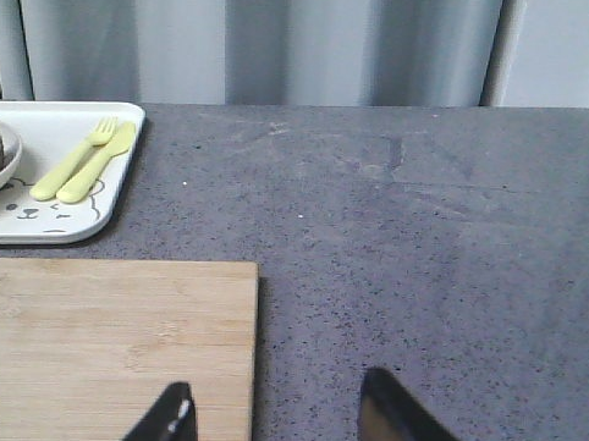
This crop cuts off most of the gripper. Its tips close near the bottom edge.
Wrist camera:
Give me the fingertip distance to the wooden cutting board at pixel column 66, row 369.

about 25.8 centimeters

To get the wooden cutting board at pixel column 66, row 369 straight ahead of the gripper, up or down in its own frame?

down

